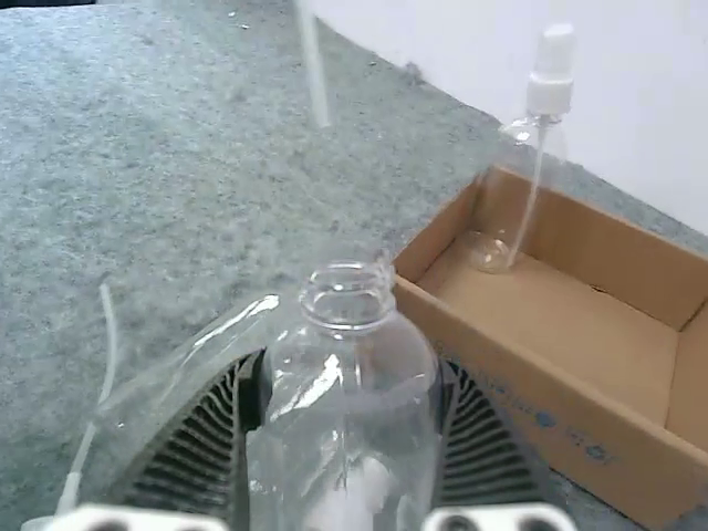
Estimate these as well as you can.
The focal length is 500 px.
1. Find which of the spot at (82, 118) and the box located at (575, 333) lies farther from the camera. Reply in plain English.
That would be the spot at (82, 118).
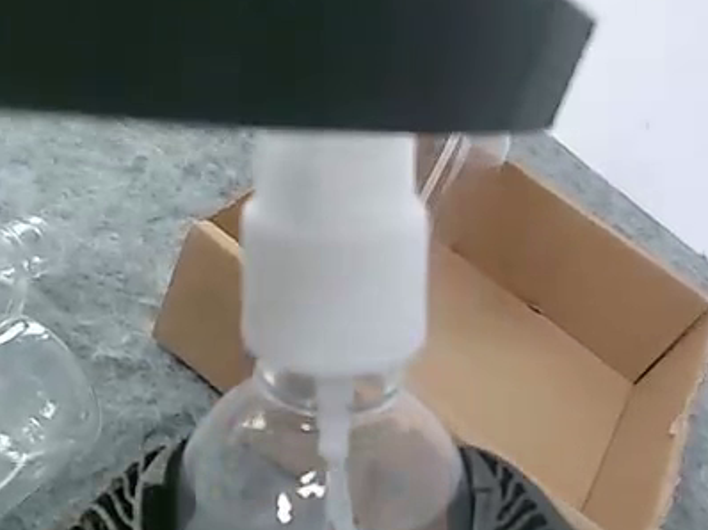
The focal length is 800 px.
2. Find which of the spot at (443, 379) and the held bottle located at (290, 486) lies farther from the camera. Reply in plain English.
That would be the spot at (443, 379).
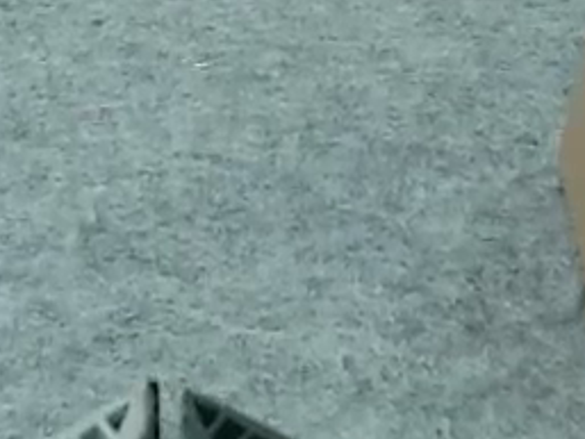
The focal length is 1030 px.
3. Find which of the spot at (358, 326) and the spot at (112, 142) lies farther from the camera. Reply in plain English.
That would be the spot at (112, 142).
